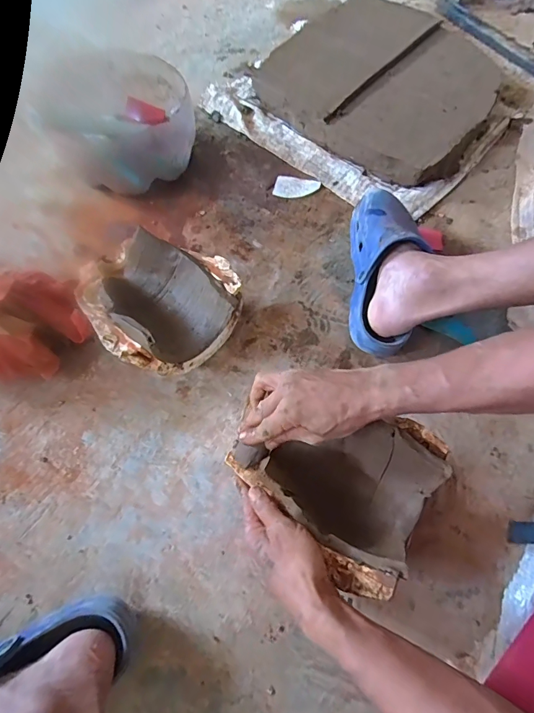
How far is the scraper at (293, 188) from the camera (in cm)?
73.0
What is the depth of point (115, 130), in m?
0.655
